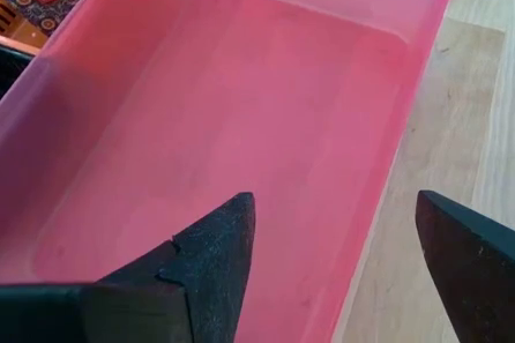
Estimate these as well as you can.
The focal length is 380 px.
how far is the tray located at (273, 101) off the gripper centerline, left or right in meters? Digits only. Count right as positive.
-0.028

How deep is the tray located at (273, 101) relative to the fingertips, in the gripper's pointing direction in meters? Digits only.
0.144

